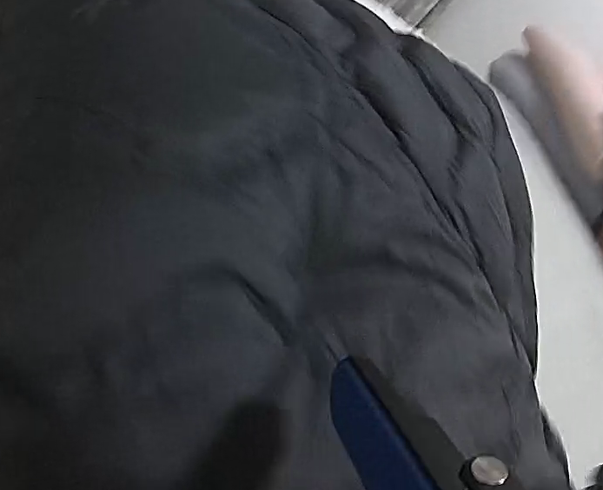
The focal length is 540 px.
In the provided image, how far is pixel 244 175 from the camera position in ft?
0.419

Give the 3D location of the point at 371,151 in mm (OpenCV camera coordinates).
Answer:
(23, -28, 165)

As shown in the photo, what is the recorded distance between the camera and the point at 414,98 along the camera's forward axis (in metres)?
0.197

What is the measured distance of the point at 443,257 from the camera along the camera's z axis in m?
0.165

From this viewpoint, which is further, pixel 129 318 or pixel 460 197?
pixel 460 197

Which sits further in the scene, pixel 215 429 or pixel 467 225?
pixel 467 225

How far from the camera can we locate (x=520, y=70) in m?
1.697

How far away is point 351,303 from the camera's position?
0.137 meters

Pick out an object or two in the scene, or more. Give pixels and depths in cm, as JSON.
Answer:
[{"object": "black jacket", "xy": [241, 299], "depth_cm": 11.4}]

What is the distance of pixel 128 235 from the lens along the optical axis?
10.3 centimetres

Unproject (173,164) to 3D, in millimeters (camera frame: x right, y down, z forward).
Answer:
(-28, -18, 116)

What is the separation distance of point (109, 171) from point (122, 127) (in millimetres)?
13

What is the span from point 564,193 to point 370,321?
4.739 feet

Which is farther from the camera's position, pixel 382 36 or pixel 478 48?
pixel 478 48

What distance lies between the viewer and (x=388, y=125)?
0.591 ft

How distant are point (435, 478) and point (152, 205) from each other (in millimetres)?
77

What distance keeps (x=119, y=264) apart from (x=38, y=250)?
16 mm

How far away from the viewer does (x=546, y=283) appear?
0.753 m
